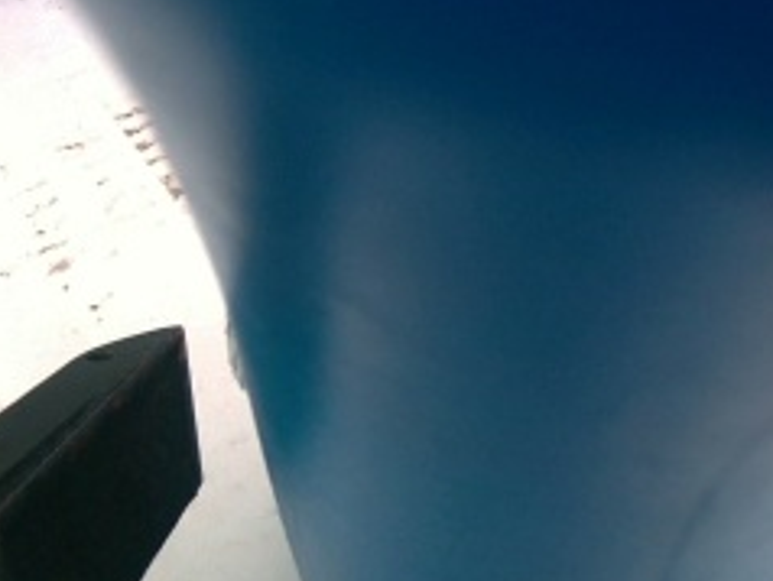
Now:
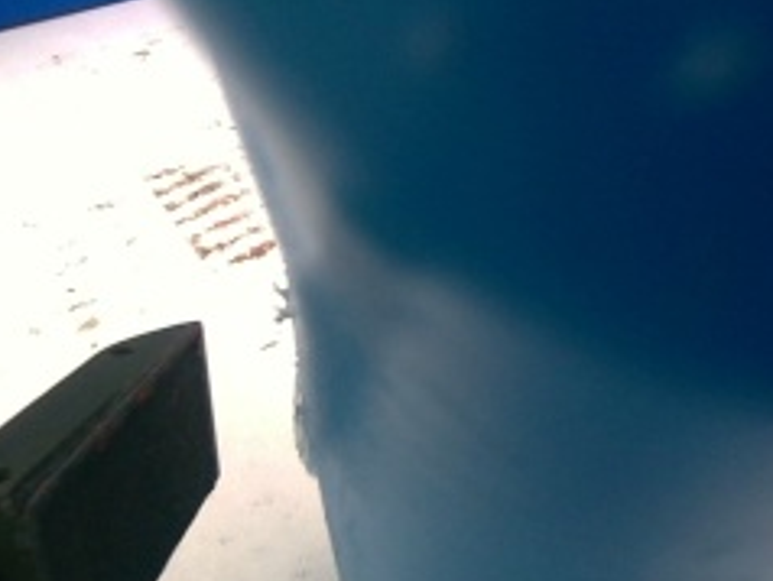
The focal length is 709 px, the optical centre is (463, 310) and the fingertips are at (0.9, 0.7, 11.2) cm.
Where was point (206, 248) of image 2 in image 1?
[179, 188]
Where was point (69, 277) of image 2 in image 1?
[39, 219]
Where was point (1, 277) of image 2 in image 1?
out of view
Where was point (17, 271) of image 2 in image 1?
out of view
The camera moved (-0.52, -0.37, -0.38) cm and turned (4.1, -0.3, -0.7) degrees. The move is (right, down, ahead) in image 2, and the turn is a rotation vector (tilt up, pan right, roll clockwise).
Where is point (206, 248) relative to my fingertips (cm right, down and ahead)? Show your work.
Match in image 1: (179, 188)
Lens distortion: small
Corrected for the turn = (179, 188) rotated by (-4.1, 0.3, 0.7) degrees = (187, 237)
Parallax in x = 187 - 206 = -19 px
Pixels from centre = 187 - 463 = -276 px
Depth = (focal length * move right - pixels from centre * move ahead) / parallax = (709 * (-0.52) - (-276) * (-0.38)) / (-19) = (-368.68 - 104.88) / (-19) = -473.56 / (-19) = 24.9 cm
Right of the camera = (x - centre x) * depth / focal length = (206 - 463) * 24.9 / 709 = -9.0 cm
Down from the camera = (y - centre y) * depth / focal length = (248 - 310) * 24.9 / 709 = -2.2 cm
From the fingertips = (right, down, depth) - fingertips = (-9.0, -2.2, 24.9) - (0.9, 0.7, 11.2) = (-9.9, -2.9, 13.7) cm
Between the fingers? no
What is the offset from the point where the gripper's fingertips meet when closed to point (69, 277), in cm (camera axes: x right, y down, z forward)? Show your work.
Match in image 1: (39, 219)
Lens distortion: small, but the shift is too small to rely on once the turn is undone
Depth by eye ≈ 23.0 cm
Right of the camera = (x - centre x) * depth / focal length = (69 - 463) * 23.0 / 709 = -12.8 cm
Down from the camera = (y - centre y) * depth / focal length = (277 - 310) * 23.0 / 709 = -1.1 cm
From the fingertips = (right, down, depth) - fingertips = (-12.8, -1.1, 23.0) - (0.9, 0.7, 11.2) = (-13.7, -1.8, 11.8) cm
Between the fingers? no
